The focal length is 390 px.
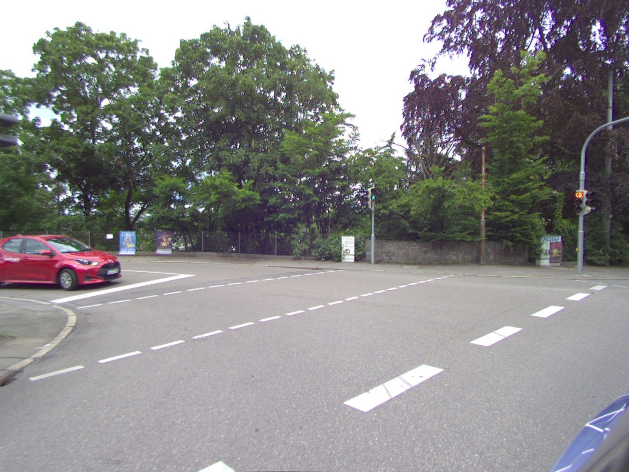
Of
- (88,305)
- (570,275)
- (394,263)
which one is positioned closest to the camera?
(88,305)

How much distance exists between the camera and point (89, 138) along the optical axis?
69.3ft

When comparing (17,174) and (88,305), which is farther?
(17,174)

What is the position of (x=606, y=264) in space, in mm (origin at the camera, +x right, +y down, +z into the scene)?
(14137, 1303, 20172)

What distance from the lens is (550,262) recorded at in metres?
18.8

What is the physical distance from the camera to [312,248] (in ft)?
61.2

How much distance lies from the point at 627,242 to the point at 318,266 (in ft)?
50.4

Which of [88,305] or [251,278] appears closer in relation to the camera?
[88,305]

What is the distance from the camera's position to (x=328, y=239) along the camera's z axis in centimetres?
1842

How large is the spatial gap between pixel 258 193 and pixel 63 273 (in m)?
8.97

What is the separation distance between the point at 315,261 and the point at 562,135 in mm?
15231

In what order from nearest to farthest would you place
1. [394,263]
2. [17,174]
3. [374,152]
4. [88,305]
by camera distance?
[88,305], [394,263], [374,152], [17,174]

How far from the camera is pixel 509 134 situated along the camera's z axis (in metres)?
18.2

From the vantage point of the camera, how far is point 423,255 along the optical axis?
18.2 meters

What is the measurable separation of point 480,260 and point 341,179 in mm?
7250

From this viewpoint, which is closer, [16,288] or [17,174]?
[16,288]

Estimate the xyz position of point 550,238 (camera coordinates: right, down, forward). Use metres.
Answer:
(10.78, 0.13, 18.76)

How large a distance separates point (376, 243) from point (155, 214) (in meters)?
11.3

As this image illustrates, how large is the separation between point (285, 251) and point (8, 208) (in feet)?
52.2

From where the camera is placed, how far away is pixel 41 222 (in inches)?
783

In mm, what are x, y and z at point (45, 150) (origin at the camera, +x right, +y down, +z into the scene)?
(-14277, -4385, 19662)

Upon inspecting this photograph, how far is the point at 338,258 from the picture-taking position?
18.0 meters

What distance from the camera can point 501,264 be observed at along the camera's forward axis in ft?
58.6
